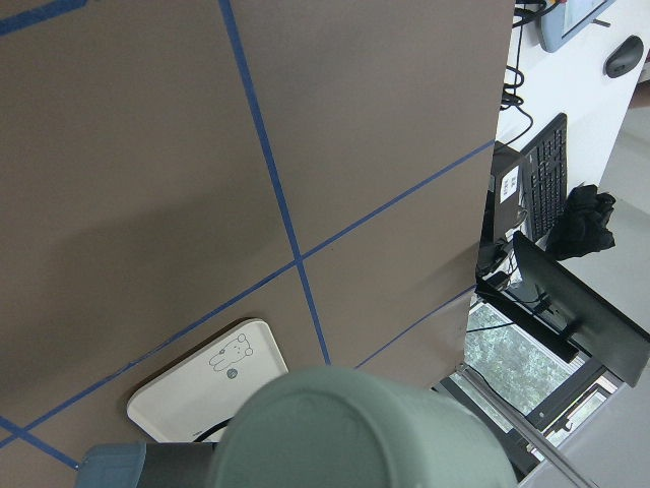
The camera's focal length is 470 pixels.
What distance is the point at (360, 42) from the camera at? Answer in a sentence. From the lens, the point at (360, 42) is about 52 centimeters away.
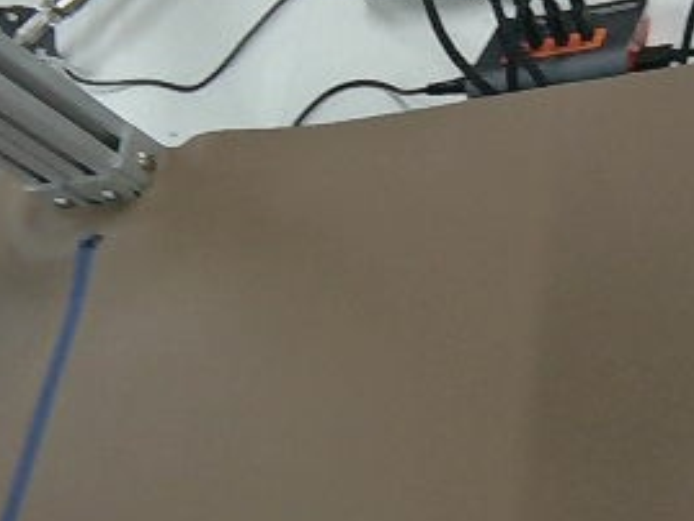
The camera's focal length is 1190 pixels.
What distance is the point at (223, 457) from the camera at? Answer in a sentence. From the lens, the point at (223, 457) is about 53 centimeters away.
